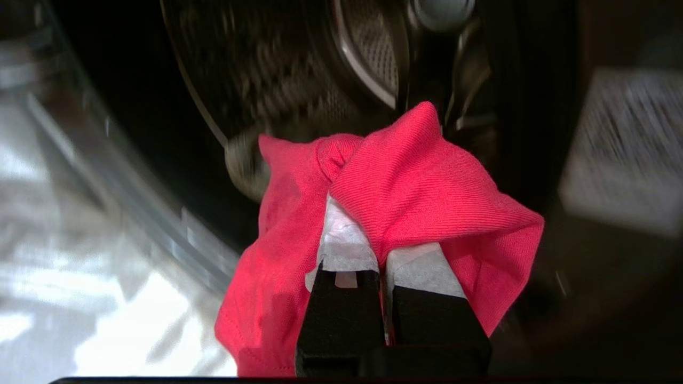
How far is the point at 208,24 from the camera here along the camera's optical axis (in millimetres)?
473

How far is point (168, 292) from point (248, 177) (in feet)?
1.45

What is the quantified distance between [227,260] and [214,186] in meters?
0.11

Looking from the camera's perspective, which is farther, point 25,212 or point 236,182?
point 25,212

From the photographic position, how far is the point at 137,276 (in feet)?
2.40

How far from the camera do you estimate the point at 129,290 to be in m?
0.71

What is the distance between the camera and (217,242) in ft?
1.56

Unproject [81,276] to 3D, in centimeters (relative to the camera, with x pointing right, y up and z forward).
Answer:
(-54.6, -17.3, 71.6)

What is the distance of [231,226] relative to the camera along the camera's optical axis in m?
0.43

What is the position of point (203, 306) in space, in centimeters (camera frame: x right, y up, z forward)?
(-29.3, -23.9, 72.1)

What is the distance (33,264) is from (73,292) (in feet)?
0.39

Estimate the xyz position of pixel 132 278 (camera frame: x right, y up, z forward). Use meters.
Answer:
(-0.447, -0.181, 0.729)

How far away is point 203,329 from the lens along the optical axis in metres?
0.70

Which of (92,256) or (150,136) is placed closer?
(150,136)

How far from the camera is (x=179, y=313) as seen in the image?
70.6 cm

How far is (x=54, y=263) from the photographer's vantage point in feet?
2.38

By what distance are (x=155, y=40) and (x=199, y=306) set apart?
52.9cm

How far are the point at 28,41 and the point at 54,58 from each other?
0.02 metres

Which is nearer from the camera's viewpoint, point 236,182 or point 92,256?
point 236,182

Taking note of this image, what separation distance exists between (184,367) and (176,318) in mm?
97

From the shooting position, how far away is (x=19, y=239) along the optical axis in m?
0.75
